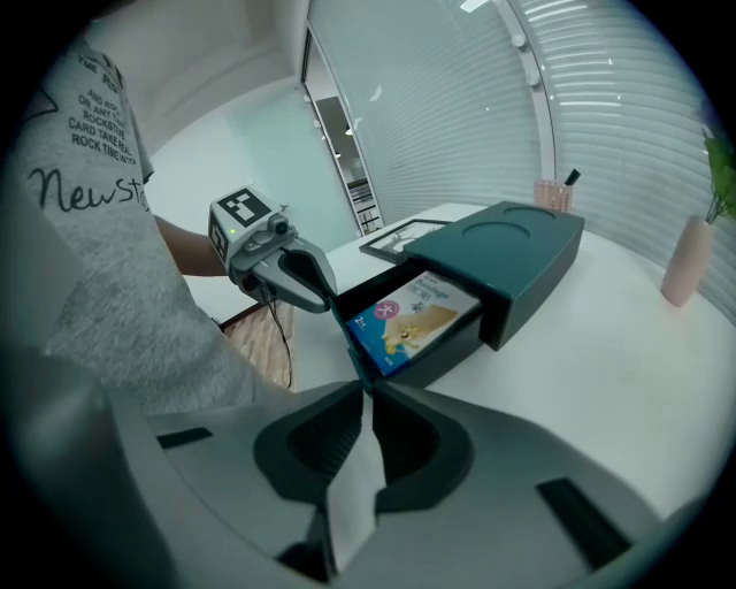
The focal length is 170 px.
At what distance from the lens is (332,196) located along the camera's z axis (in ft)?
6.247

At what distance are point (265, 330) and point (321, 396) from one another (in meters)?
2.091

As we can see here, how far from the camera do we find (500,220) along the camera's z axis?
0.681 feet

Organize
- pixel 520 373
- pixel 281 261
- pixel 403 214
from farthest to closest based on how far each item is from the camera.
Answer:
pixel 403 214
pixel 281 261
pixel 520 373

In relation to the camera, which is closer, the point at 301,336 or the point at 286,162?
the point at 301,336

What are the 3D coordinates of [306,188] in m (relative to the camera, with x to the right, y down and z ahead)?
(-0.727, -1.235, 1.759)

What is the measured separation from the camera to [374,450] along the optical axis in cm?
11.5

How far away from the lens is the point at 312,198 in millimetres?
1831

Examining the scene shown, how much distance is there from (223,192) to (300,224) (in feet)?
3.307

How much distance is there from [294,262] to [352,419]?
0.669ft

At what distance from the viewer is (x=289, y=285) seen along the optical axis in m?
0.193

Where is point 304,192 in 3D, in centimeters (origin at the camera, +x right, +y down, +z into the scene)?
(-75.6, -118.5, 177.4)

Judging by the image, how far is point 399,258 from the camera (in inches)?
13.12

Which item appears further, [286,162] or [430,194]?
[286,162]

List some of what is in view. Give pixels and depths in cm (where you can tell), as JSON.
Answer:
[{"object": "pen cup", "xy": [553, 193]}, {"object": "packet", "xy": [415, 315], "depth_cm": 15.0}]

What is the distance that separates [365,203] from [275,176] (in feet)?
4.209

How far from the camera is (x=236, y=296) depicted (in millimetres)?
2109

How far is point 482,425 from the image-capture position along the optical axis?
0.047m
